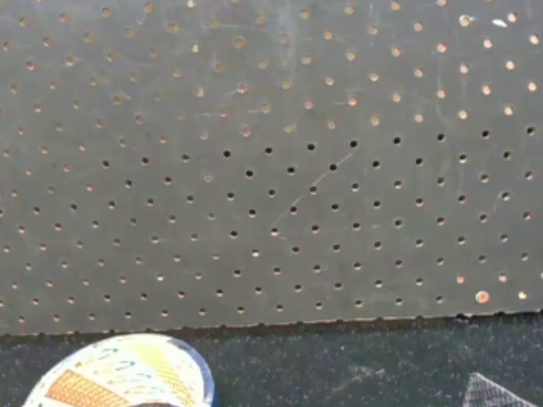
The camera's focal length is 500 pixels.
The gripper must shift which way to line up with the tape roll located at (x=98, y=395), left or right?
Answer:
Left
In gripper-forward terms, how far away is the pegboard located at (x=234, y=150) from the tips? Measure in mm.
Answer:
222 millimetres
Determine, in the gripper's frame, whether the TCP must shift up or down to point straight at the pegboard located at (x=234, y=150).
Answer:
Down
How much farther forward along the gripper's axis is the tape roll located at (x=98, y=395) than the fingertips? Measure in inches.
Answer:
5.0 inches
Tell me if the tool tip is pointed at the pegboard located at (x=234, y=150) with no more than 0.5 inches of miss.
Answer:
No
